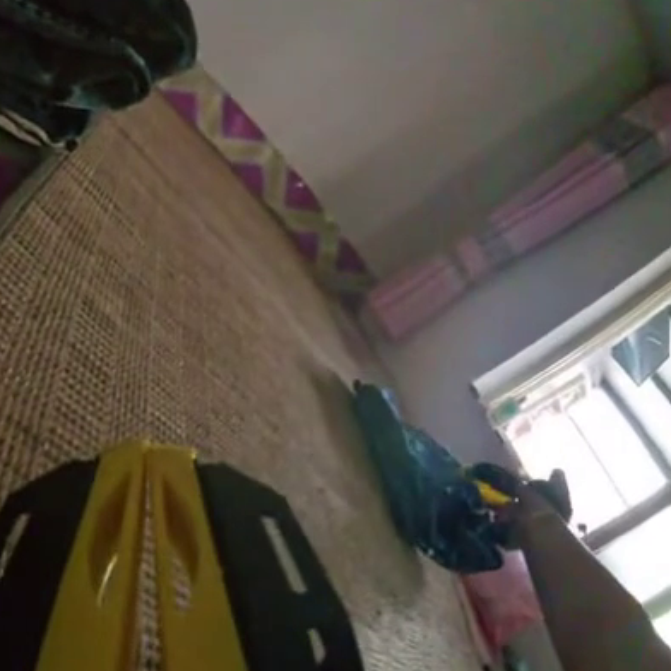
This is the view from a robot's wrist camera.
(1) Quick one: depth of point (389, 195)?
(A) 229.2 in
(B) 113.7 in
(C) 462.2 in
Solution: (B)
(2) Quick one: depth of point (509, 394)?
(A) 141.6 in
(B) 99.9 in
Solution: (B)
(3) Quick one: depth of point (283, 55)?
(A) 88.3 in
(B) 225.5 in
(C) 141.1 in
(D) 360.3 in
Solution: (A)
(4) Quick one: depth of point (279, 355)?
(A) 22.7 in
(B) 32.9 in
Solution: (B)
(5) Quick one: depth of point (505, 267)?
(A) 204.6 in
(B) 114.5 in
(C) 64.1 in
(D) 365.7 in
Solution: (B)
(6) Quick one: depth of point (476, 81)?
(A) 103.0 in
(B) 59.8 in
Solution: (A)
